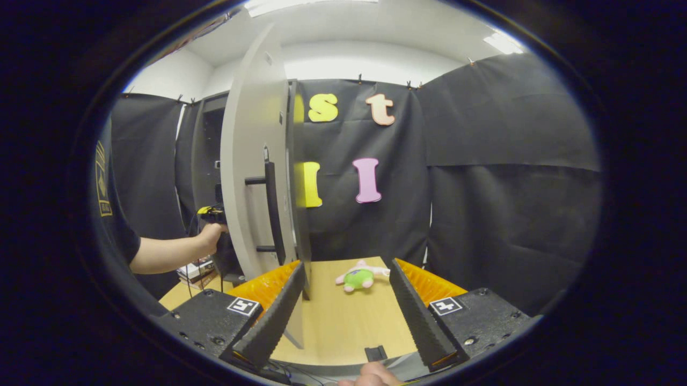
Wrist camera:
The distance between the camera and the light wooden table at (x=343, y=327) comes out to 41.2 cm.
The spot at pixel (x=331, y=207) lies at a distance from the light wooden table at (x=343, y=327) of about 81.6 cm.
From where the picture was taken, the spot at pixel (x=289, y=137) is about 49.0 cm away.
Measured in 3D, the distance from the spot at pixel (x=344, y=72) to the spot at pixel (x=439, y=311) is 160.3 cm.
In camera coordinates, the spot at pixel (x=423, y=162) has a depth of 115.3 cm.
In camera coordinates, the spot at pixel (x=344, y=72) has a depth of 107.0 cm.
